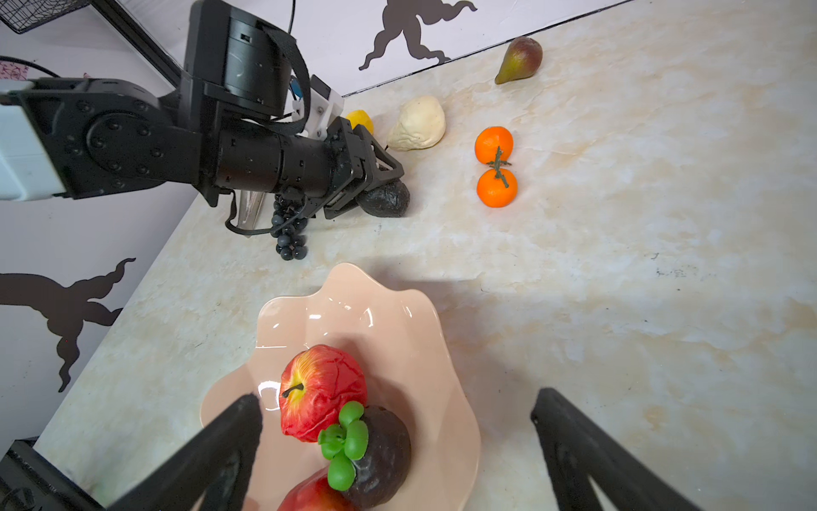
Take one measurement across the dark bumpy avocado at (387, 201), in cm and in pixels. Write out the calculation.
Actual size ≈ 5.9 cm
Edge pixels: (364, 210), (409, 194)
Size in pixels = √((409 − 364)² + (210 − 194)²) = 48 px
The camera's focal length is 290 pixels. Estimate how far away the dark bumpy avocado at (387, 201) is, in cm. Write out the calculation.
Distance = focal length × actual size ÷ size in pixels = 290 × 5.9 ÷ 48 = 35.6 cm
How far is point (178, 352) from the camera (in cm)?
42.9
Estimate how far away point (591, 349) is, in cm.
22.5
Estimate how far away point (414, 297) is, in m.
0.237
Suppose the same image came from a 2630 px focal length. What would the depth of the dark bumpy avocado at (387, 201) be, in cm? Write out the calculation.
Distance = focal length × actual size ÷ size in pixels = 2630 × 5.9 ÷ 48 = 323.3 cm
